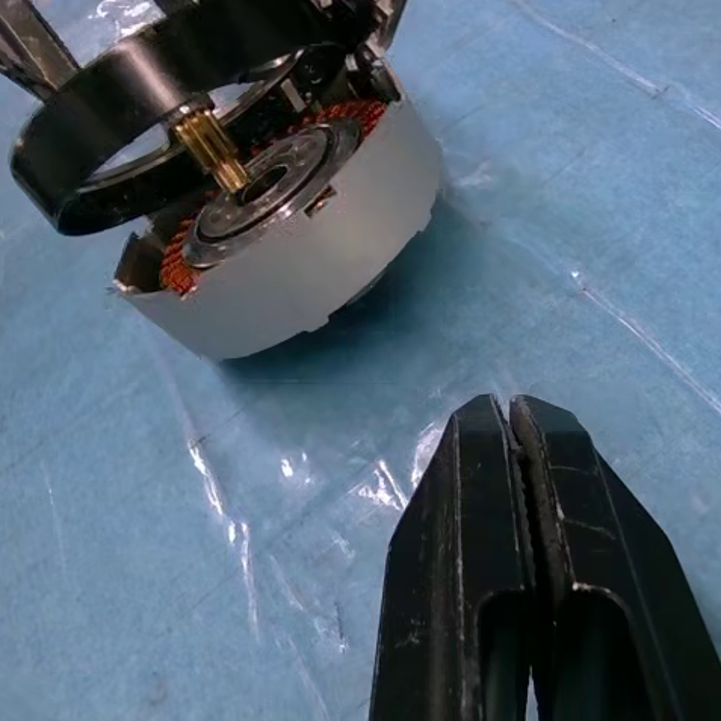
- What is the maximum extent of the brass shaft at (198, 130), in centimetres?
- Approximately 2.0 centimetres
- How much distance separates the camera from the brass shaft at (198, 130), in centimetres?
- Approximately 12.5 centimetres
